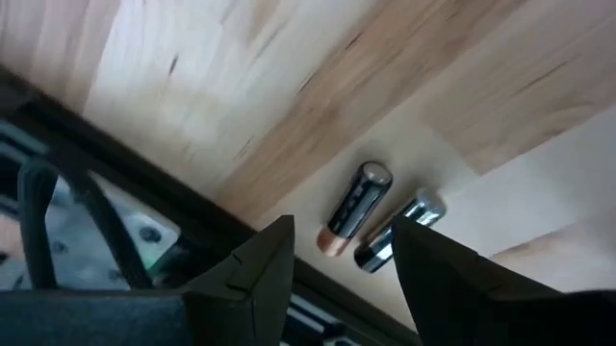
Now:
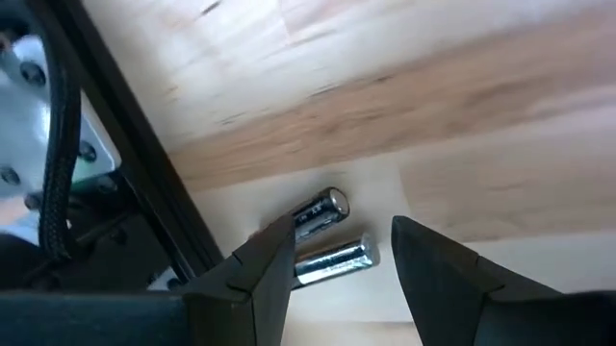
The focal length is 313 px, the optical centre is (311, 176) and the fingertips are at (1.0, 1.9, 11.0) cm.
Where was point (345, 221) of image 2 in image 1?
[393, 187]
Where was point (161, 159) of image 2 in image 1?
[210, 208]
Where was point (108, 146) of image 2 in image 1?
[163, 222]
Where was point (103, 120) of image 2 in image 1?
[148, 203]
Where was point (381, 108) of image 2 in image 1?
[368, 67]
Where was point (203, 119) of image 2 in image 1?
[224, 158]
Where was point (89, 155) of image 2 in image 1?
[154, 237]
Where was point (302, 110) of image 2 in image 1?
[298, 108]
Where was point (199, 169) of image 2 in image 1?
[246, 200]
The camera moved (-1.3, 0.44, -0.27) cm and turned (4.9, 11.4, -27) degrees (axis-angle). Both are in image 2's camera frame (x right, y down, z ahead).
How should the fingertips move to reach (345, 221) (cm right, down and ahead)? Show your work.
In image 1: (393, 187)
Lens distortion: small
Without the rotation = (393, 187) rotated by (-4.9, -11.4, 27) degrees = (312, 234)
Parallax in x = 312 - 345 = -33 px
Pixels from centre = 312 - 311 = 1 px
Depth = (focal length * move right - pixels from centre * move ahead) / parallax = (313 * (-1.3) - 1 * (-0.27)) / (-33) = (-406.9 - (-0.27)) / (-33) = -406.63 / (-33) = 12.3 cm
Right of the camera = (x - centre x) * depth / focal length = (345 - 311) * 12.3 / 313 = 1.3 cm
Down from the camera = (y - centre y) * depth / focal length = (221 - 176) * 12.3 / 313 = 1.8 cm
Offset = (right, down, depth) - fingertips = (1.3, 1.8, 12.3) - (1.0, 1.9, 11.0) = (0.3, -0.1, 1.3) cm
Would the fingertips close on that exact spot? maybe
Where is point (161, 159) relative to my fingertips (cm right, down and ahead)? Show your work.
In image 1: (210, 208)
Lens distortion: small
Without the rotation = (210, 208) rotated by (-4.9, -11.4, 27) degrees = (126, 169)
Parallax in x = 126 - 161 = -35 px
Pixels from centre = 126 - 311 = -185 px
Depth = (focal length * move right - pixels from centre * move ahead) / parallax = (313 * (-1.3) - (-185) * (-0.27)) / (-35) = (-406.9 - 49.95) / (-35) = -456.85 / (-35) = 13.1 cm
Right of the camera = (x - centre x) * depth / focal length = (161 - 311) * 13.1 / 313 = -6.3 cm
Down from the camera = (y - centre y) * depth / focal length = (159 - 176) * 13.1 / 313 = -0.7 cm
Offset = (right, down, depth) - fingertips = (-6.3, -0.7, 13.1) - (1.0, 1.9, 11.0) = (-7.3, -2.6, 2.1) cm
Would the fingertips close on that exact spot? no
